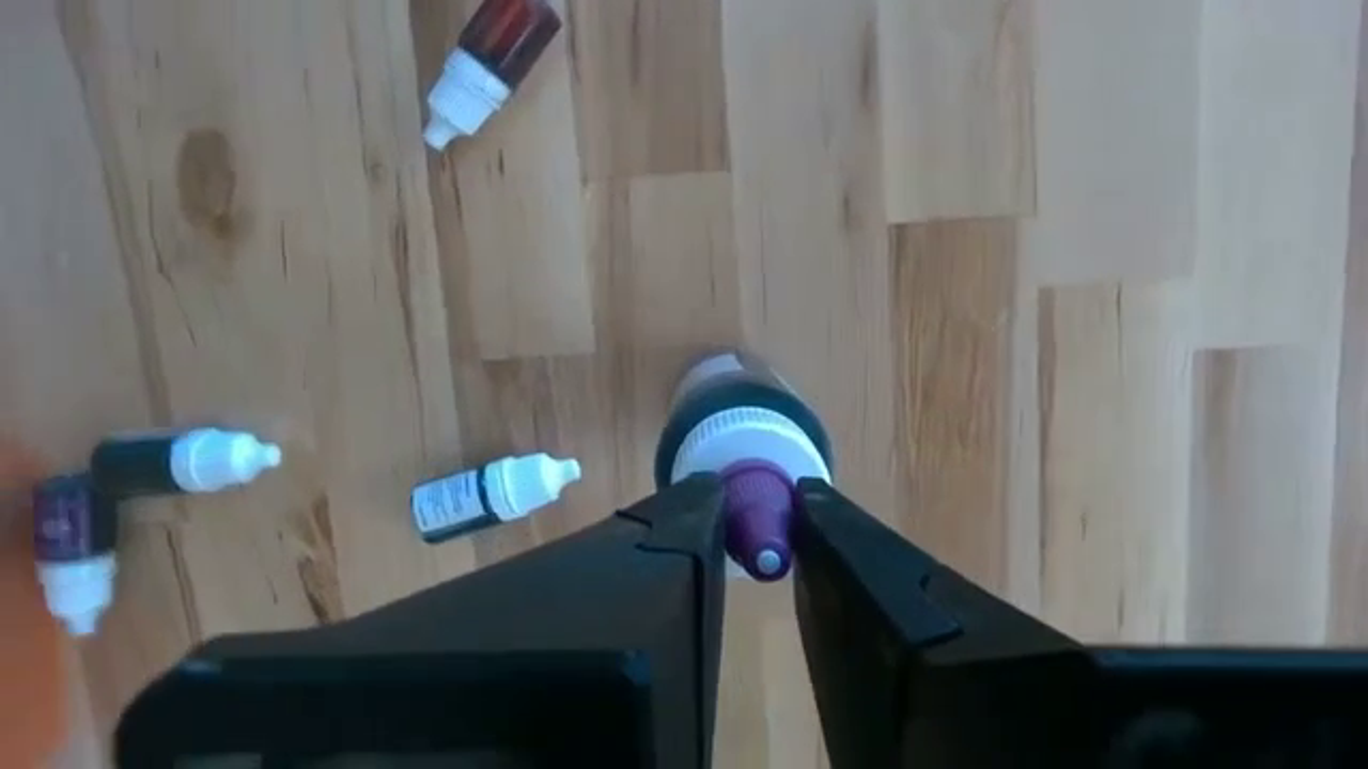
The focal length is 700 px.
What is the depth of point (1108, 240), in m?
0.20
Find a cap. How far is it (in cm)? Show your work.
Location: (524, 479)
Edges: (487, 493), (579, 473)
Size in pixels = sqrt((579 - 487)**2 + (493 - 473)**2) = 94 px
Actual size ~ 2.6 cm
Distance = focal length * actual size / size in pixels = 700 * 2.6 / 94 = 19.4 cm
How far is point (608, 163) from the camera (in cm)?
19.7
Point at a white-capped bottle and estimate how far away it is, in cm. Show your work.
Location: (473, 500)
Edges: (412, 518), (578, 468)
Size in pixels = sqrt((578 - 412)**2 + (518 - 468)**2) = 173 px
Actual size ~ 4.8 cm
Distance = focal length * actual size / size in pixels = 700 * 4.8 / 173 = 19.4 cm
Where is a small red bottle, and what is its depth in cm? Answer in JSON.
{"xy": [486, 41], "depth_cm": 17.8}
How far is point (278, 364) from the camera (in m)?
0.21
